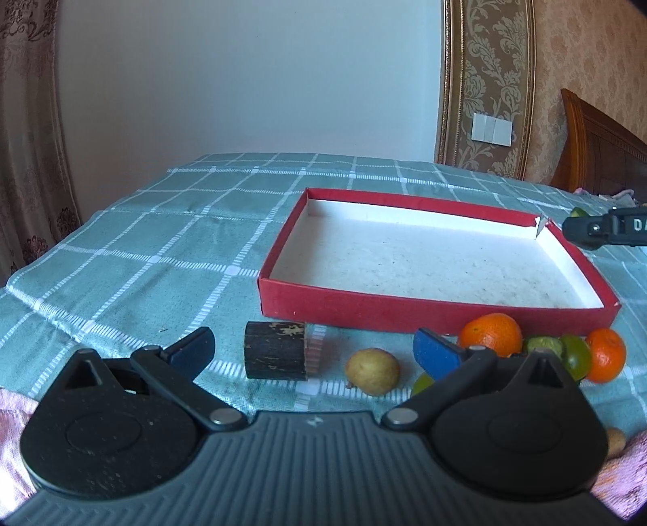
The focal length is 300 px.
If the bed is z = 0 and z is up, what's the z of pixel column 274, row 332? 3.2 cm
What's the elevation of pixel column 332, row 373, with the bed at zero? 0.0 cm
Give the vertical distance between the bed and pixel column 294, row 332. 3.2 cm
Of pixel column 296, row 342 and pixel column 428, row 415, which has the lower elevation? pixel column 296, row 342
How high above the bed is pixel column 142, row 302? 0.0 cm
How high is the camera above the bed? 14.9 cm
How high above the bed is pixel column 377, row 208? 1.8 cm
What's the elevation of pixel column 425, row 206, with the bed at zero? 2.6 cm
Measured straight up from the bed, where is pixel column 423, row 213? 1.8 cm
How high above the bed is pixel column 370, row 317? 1.6 cm
